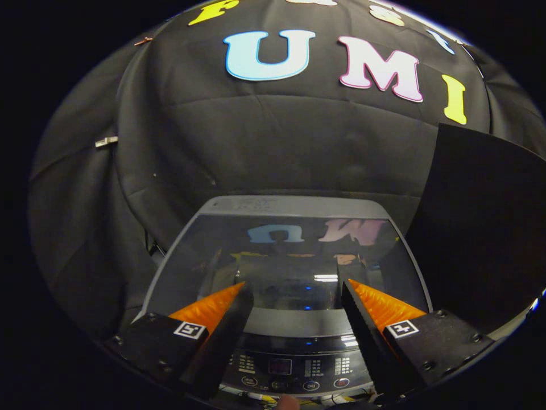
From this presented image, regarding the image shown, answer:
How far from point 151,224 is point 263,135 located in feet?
1.943

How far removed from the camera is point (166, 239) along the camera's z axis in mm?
692

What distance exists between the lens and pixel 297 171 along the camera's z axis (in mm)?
536

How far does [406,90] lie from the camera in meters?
0.366

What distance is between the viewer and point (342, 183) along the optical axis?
0.546 meters

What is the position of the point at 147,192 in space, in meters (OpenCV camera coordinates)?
(-0.475, -0.057, 0.585)

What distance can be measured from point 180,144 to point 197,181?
15.1 centimetres

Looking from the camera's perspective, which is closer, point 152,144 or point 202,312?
point 202,312

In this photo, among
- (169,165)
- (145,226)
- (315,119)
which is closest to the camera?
(315,119)

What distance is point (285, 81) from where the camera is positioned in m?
0.408

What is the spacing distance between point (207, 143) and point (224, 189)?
0.560ft

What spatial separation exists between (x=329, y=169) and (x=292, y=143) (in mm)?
139

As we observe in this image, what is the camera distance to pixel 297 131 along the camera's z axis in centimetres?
47.9

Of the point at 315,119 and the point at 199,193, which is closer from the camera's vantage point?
the point at 315,119

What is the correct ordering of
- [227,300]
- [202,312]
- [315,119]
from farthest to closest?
[315,119], [227,300], [202,312]

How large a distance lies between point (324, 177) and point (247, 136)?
26.5 centimetres

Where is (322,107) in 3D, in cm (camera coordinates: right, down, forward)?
(12.7, -31.5, 44.0)

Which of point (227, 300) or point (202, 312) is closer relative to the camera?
point (202, 312)

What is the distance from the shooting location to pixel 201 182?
56.3 centimetres

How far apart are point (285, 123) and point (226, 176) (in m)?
0.248

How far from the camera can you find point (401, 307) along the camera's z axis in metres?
0.080

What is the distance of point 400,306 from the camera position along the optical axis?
0.081 meters

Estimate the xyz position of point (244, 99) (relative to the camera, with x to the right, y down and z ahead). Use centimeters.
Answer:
(-9.1, -33.2, 43.7)
